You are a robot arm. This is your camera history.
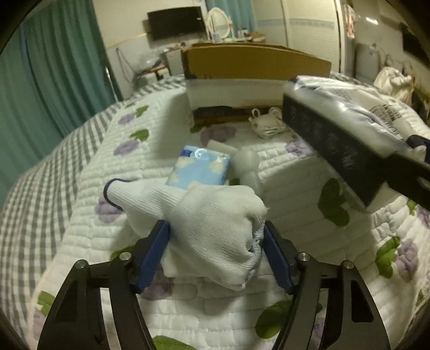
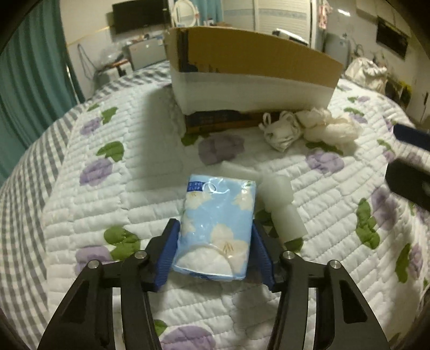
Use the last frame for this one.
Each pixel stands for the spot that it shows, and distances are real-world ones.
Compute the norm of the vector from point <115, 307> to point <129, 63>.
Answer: I'd say 67.6 inches.
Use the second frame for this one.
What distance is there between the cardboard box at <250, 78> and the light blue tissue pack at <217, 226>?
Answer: Just about 5.1 inches.
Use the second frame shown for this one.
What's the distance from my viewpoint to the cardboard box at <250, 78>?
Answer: Looks like 5.1 inches.
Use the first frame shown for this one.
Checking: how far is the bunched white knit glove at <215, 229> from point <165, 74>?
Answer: Roughly 68.8 inches.
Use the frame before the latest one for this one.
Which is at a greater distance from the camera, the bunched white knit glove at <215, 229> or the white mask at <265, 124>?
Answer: The white mask lies farther out.
